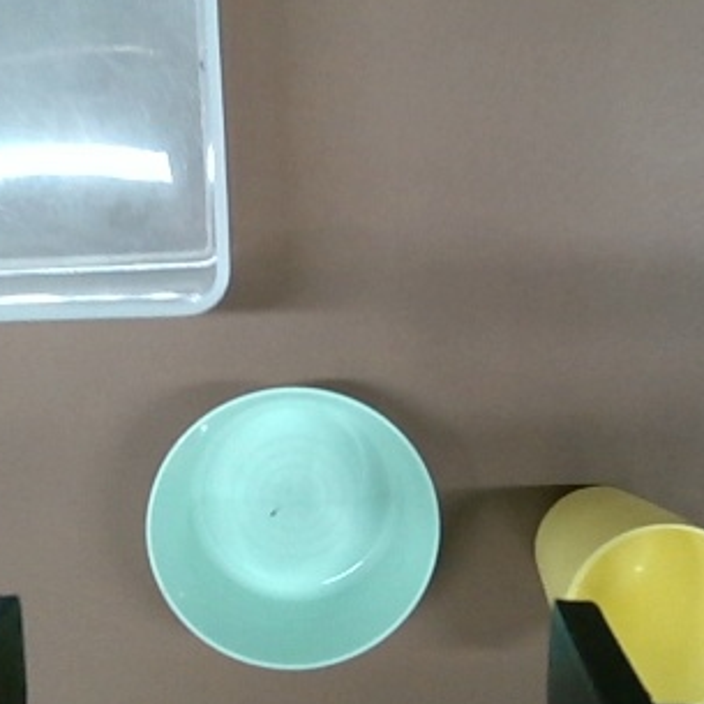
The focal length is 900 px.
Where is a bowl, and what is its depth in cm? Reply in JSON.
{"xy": [291, 525], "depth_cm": 40.5}
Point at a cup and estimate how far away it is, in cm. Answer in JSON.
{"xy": [656, 596], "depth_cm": 39.2}
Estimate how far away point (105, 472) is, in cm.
39.9
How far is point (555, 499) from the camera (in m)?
0.410
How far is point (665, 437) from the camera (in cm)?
40.9
